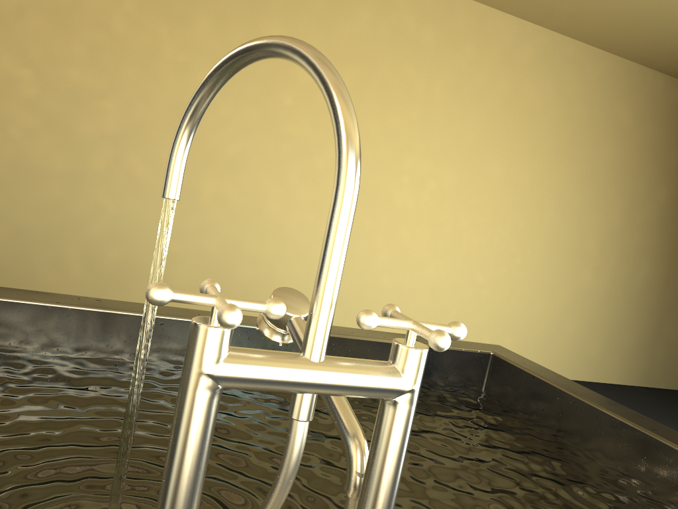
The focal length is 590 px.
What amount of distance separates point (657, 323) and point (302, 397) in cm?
564

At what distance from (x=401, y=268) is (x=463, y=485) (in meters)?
3.23

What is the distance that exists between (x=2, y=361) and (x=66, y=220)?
2.45m

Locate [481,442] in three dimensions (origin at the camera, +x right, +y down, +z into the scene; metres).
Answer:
(0.30, 0.42, 1.26)

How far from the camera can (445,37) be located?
13.5 feet

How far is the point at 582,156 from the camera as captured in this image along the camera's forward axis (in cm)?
469

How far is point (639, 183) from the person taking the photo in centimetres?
495

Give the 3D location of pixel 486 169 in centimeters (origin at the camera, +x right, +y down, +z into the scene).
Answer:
(111, -56, 439)

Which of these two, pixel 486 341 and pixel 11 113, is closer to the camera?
pixel 11 113

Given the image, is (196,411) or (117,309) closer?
(196,411)

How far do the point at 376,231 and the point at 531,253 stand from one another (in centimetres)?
137

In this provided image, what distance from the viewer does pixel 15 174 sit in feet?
10.8

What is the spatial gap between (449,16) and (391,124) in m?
0.86

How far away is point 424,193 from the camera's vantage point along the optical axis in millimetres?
4225

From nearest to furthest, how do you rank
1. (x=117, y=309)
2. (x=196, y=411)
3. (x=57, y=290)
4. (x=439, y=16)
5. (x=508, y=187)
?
1. (x=196, y=411)
2. (x=117, y=309)
3. (x=57, y=290)
4. (x=439, y=16)
5. (x=508, y=187)

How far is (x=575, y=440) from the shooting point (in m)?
1.35

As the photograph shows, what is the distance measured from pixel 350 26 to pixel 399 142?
83 centimetres

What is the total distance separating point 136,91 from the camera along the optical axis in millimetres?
3442

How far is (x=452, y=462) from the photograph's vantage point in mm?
1111

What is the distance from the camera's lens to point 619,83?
472 centimetres

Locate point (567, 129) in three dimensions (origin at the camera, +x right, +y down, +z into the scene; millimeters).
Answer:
(1787, -908, 4598)

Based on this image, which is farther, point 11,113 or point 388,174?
point 388,174

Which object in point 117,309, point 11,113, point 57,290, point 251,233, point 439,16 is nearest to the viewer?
point 117,309
